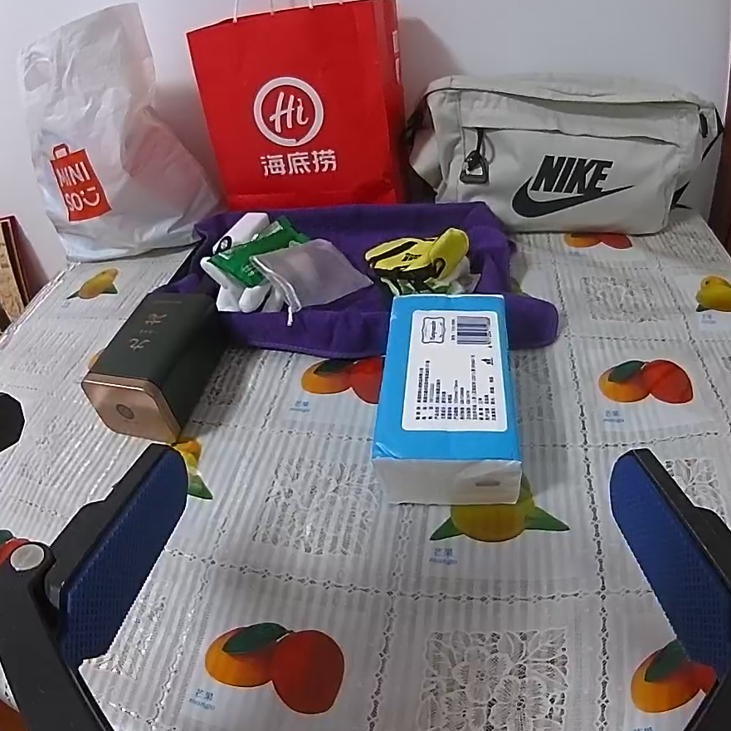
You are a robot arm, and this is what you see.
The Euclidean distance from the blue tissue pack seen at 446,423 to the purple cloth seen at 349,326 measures 15.2 centimetres.
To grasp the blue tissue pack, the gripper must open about 8.6 centimetres.
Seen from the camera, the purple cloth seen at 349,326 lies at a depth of 42.8 centimetres.
